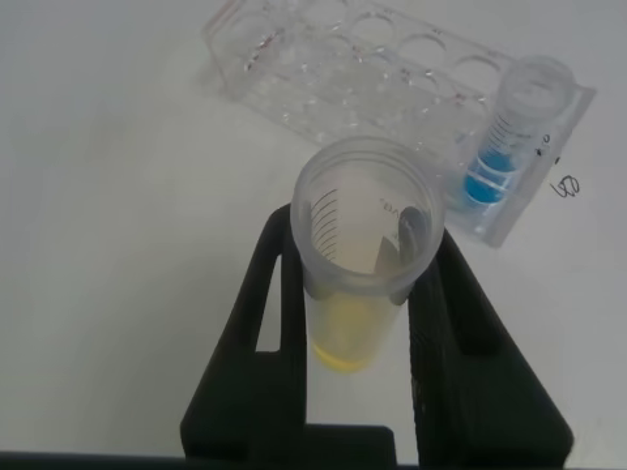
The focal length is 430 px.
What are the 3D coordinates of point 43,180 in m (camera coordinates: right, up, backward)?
(-0.229, 0.046, -0.361)

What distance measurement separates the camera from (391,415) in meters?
0.255

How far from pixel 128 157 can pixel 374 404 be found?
0.900ft

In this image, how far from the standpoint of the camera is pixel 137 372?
0.288 m

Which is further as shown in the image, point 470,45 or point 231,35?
point 231,35

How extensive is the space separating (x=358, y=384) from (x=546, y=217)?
170 millimetres

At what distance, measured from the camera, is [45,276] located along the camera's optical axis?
32.5cm

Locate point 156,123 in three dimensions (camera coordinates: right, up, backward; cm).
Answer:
(-13.5, 9.6, -36.6)

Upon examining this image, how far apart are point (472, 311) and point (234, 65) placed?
0.351 metres

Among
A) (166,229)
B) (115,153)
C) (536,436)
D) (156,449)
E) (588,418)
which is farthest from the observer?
(115,153)

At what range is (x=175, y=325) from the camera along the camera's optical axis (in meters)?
0.296

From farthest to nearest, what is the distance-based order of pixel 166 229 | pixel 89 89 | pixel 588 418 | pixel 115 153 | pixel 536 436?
pixel 89 89 > pixel 115 153 > pixel 166 229 > pixel 588 418 > pixel 536 436

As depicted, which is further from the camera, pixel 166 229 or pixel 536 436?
pixel 166 229

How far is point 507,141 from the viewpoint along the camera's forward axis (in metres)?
0.210

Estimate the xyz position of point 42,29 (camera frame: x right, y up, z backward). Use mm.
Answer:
(-276, 210, -433)

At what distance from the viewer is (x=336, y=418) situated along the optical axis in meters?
0.259

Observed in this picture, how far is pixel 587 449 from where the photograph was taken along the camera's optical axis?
23.5 centimetres

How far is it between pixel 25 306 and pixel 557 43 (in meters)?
0.463

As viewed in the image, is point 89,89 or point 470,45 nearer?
point 470,45

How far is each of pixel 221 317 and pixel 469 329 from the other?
0.767 feet

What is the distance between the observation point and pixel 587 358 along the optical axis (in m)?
0.253

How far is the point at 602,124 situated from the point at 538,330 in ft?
0.540

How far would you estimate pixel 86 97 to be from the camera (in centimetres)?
38.9
